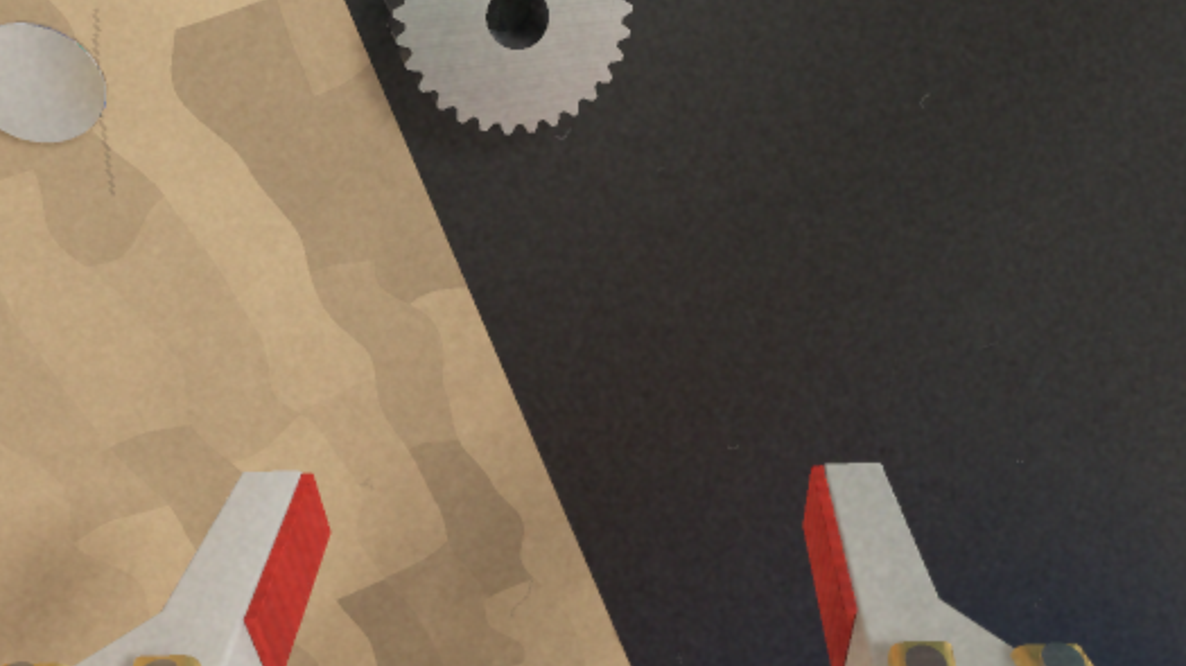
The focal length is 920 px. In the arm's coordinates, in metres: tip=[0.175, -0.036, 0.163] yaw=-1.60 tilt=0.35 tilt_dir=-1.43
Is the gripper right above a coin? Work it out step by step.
Coin: at (35, 82)
Where the gripper would land: (441, 210)
Error right in the image ≈ -0.069 m
Error up in the image ≈ 0.039 m
Image right, in the arm's axes = (cos(yaw), sin(yaw)) = (cos(-1.60), sin(-1.60)) = (-0.029, -1.000)
Image up, in the arm's axes = (-sin(yaw), cos(yaw)) = (1.000, -0.029)
Move = error right * image right + error up * image up = -0.069 * (-0.029, -1.000) + 0.039 * (1.000, -0.029) = (0.041, 0.068) m
Target = tip + move = (0.175, -0.036) + (0.041, 0.068) = (0.216, 0.032) m
Length of the move = sqrt(0.041^2 + 0.068^2) = 0.079 m
Lined up (within 0.02 m)? 0.079 >= 0.02, so no
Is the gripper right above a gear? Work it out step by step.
Gear: at (527, 53)
Where the gripper would land: (441, 210)
Error right in the image ≈ 0.019 m
Error up in the image ≈ 0.038 m
Image right, in the arm's axes = (cos(yaw), sin(yaw)) = (cos(-1.60), sin(-1.60)) = (-0.029, -1.000)
Image up, in the arm's axes = (-sin(yaw), cos(yaw)) = (1.000, -0.029)
Move = error right * image right + error up * image up = 0.019 * (-0.029, -1.000) + 0.038 * (1.000, -0.029) = (0.037, -0.020) m
Target = tip + move = (0.175, -0.036) + (0.037, -0.020) = (0.212, -0.056) m
Length of the move = sqrt(0.037^2 + (-0.020)^2) = 0.042 m
Lined up (within 0.02 m)? 0.042 >= 0.02, so no
